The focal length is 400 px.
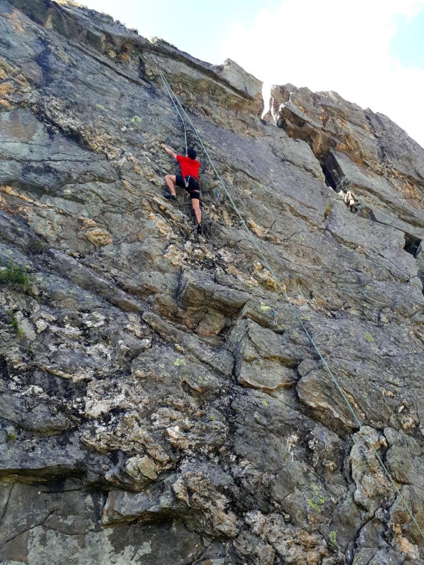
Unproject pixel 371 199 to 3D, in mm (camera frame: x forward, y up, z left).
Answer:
(11328, 2373, -4565)

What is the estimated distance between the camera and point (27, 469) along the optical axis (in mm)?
3768

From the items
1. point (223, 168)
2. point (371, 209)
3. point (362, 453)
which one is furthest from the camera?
point (371, 209)

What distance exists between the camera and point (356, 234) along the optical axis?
948cm

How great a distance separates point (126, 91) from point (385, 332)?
25.8 feet

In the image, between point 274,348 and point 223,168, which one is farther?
point 223,168

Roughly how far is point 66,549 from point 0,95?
7.30 metres

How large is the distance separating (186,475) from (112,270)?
3179 mm

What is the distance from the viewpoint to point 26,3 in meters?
9.52

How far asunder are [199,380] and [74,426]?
1615 mm

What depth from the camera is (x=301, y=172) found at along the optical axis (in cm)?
1058

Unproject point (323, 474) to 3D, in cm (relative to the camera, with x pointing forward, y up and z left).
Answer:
(471, -229, -132)

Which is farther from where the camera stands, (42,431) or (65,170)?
(65,170)

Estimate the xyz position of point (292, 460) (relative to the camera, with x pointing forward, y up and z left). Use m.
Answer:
(4.70, -2.12, -0.96)

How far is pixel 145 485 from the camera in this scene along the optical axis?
4102 mm

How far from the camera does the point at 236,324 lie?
621 centimetres

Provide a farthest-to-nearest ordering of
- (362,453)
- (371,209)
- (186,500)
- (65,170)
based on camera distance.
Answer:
1. (371,209)
2. (65,170)
3. (362,453)
4. (186,500)

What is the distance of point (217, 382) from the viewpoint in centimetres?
523

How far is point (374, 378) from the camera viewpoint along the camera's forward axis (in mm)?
5969

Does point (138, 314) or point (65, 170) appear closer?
point (138, 314)

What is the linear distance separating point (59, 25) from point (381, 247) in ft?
31.5

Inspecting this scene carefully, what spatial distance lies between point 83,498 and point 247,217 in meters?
5.91

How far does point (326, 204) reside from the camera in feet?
32.7
